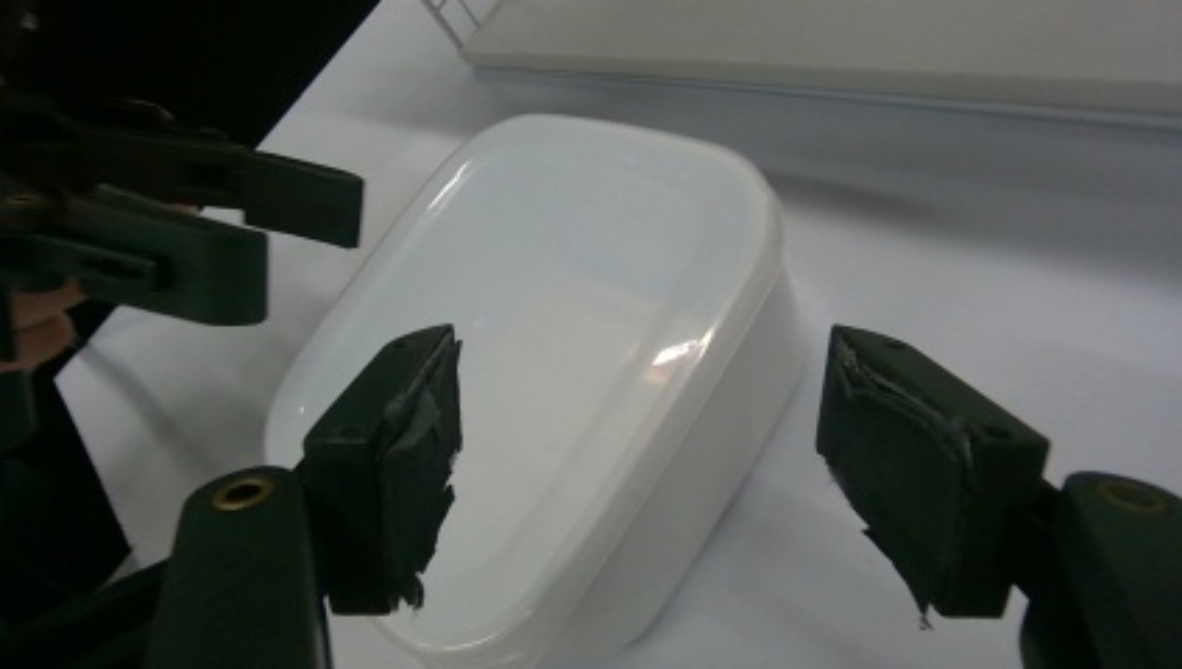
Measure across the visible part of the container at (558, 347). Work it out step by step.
Real span ≈ 12.4 cm
Edge pixels: (348, 282), (715, 526)
Apparent span = √((715 − 348)² + (526 − 282)²) = 441 px
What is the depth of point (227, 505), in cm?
6.3
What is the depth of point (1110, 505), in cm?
6.1
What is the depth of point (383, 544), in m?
0.07
